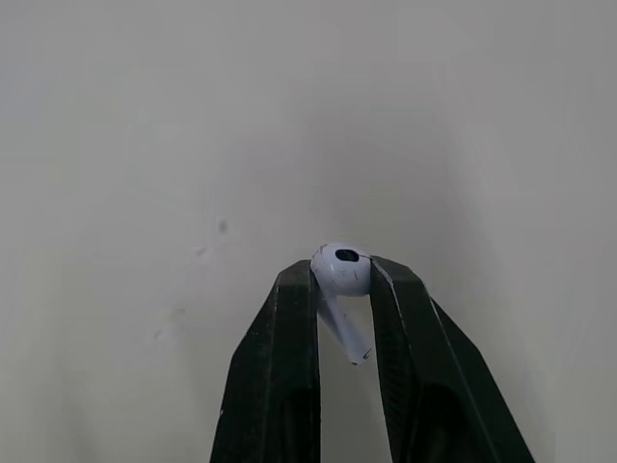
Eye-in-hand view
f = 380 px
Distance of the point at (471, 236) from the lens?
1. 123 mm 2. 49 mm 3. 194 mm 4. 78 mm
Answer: 1. 123 mm
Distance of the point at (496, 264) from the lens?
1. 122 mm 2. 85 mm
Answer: 1. 122 mm
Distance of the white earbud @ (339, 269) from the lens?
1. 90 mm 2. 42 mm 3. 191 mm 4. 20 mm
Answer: 1. 90 mm
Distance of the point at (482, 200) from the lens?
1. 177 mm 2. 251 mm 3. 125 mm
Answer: 3. 125 mm
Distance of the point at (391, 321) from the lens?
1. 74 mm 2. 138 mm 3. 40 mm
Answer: 1. 74 mm
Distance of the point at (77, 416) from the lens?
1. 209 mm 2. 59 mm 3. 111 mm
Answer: 3. 111 mm
